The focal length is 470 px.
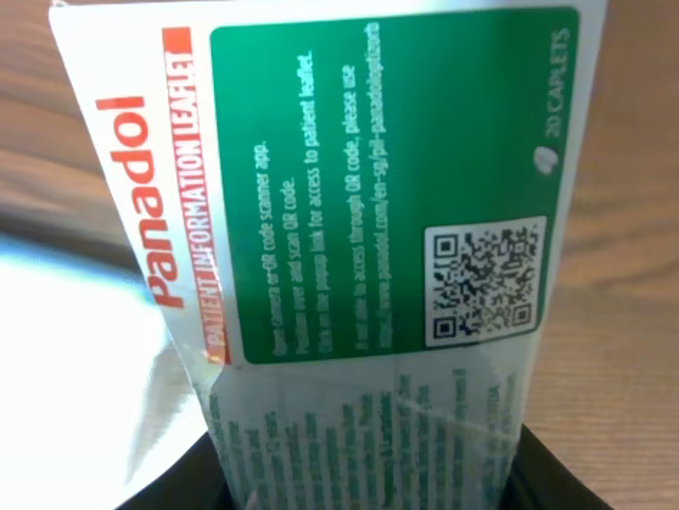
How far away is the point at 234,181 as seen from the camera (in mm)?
51

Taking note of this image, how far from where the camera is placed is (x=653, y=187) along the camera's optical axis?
0.24 m

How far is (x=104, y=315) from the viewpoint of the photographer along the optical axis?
26.1 cm

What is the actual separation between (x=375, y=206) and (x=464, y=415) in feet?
0.10

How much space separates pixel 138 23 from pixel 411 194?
33 mm

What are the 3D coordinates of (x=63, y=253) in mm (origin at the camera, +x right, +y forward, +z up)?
(-145, 255, 1)

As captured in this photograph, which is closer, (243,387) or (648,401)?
(243,387)

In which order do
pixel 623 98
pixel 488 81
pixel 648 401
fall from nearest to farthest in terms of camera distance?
pixel 488 81
pixel 623 98
pixel 648 401

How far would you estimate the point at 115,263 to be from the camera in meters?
0.26

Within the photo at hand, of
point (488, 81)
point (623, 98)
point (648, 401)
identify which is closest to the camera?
point (488, 81)

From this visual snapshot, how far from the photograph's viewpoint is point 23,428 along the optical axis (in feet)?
0.90

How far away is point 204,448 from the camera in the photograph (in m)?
0.07

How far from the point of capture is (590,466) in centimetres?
27.0

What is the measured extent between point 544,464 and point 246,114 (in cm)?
5.9

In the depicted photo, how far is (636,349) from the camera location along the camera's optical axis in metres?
0.26

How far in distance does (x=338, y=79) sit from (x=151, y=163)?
22 millimetres

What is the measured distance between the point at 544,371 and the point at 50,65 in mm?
306

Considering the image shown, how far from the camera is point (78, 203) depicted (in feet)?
0.82

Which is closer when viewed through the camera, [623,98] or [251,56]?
[251,56]

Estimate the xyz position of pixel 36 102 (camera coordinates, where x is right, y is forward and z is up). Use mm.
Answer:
(-151, 241, 76)

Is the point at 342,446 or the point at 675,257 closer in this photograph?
the point at 342,446

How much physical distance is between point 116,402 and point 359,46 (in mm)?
279

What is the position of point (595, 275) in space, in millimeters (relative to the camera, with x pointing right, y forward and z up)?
(142, 249, -11)
